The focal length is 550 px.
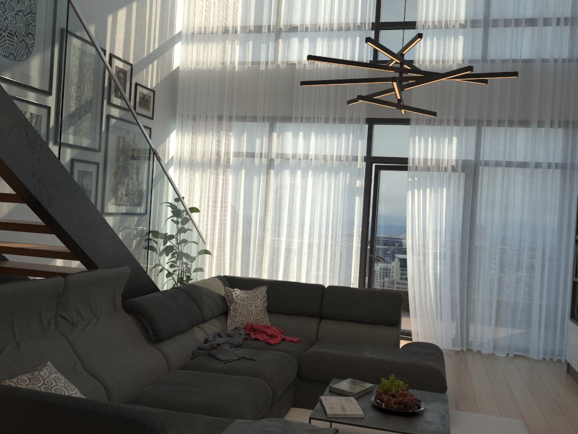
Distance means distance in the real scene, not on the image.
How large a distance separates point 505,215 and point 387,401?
3490mm

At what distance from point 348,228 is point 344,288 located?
1555 mm

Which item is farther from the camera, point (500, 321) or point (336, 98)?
point (336, 98)

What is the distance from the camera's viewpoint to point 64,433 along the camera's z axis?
1981 millimetres

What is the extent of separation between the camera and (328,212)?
6.27 m

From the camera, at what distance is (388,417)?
292cm

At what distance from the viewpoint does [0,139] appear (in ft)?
8.43

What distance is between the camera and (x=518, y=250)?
230 inches

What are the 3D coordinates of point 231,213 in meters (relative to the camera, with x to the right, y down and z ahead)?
(-0.68, -0.04, 6.54)

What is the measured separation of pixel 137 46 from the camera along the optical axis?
591cm

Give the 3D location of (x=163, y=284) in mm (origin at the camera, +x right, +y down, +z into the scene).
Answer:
(-980, 528, 4339)

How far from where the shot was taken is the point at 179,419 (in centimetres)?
255

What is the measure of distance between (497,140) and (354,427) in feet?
11.9

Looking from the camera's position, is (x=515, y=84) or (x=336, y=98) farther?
(x=336, y=98)

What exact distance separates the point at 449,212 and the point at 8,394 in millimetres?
4740

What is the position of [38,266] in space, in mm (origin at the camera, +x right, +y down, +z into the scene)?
(-1829, 361, 4048)

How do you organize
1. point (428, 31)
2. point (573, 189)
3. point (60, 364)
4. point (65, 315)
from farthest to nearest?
point (428, 31) → point (573, 189) → point (65, 315) → point (60, 364)

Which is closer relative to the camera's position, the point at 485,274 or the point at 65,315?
the point at 65,315

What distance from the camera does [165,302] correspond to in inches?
147

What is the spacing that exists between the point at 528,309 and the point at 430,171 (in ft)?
5.80

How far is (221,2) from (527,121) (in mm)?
3712

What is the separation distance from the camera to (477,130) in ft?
19.5

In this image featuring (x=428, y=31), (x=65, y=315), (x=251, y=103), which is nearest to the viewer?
(x=65, y=315)
